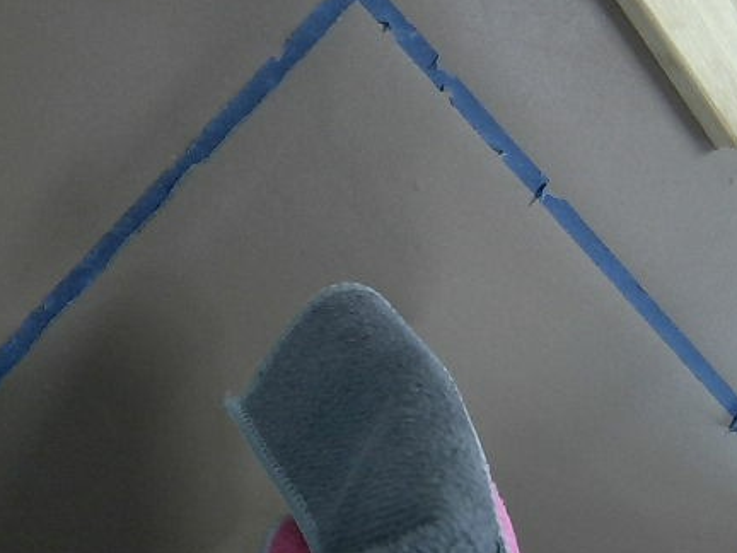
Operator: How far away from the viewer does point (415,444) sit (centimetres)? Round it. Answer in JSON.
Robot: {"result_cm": 22}
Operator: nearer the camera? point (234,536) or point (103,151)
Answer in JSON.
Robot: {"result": "point (103,151)"}
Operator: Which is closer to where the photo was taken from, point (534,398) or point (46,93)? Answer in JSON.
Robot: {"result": "point (46,93)"}
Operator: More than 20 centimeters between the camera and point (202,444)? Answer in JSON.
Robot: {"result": true}
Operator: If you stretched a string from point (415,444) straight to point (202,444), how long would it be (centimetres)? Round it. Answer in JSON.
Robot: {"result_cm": 17}
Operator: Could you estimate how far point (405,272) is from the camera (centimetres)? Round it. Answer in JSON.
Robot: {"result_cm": 37}
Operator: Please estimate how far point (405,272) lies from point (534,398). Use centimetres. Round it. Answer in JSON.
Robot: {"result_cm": 10}
